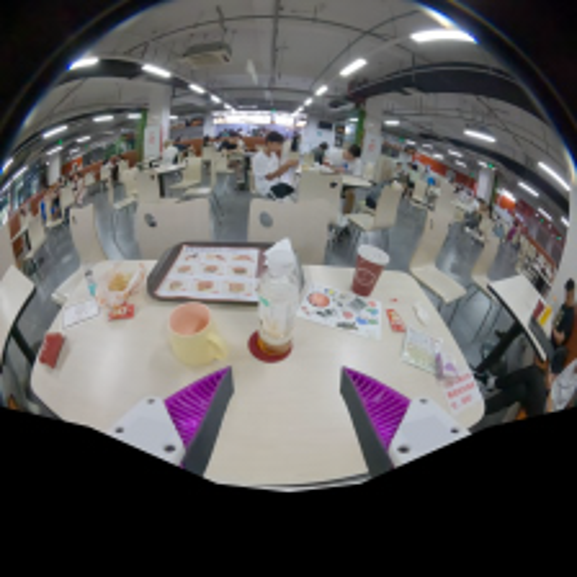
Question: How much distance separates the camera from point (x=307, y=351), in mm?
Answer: 452 mm

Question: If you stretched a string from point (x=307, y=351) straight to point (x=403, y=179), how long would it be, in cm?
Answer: 631.3 cm

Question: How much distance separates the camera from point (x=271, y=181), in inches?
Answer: 93.7 in

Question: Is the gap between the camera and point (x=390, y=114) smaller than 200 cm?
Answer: no

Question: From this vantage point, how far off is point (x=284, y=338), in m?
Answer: 0.405 m

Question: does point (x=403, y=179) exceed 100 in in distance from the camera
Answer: yes

